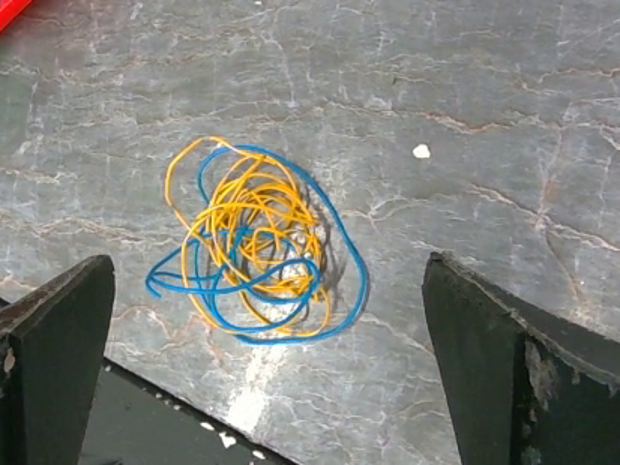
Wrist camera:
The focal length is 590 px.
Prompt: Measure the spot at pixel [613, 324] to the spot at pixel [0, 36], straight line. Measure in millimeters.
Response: approx 355 millimeters

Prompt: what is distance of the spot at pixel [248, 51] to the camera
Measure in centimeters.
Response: The spot at pixel [248, 51] sits about 28.6 centimeters away.

